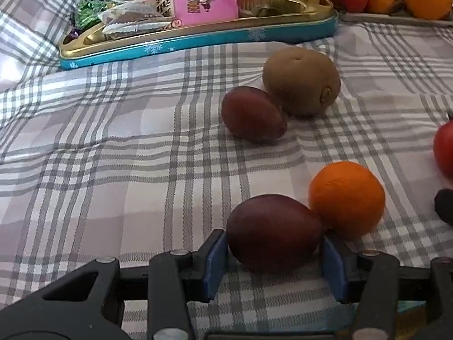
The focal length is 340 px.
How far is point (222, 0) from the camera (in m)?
0.32
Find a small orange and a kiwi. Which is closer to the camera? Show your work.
Small orange: pixel (345, 193), depth: about 15.5 cm
Kiwi: pixel (302, 81), depth: about 22.0 cm
Depths: 15.5 < 22.0
Answer: small orange
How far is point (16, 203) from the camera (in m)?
0.18
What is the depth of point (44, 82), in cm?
27.6
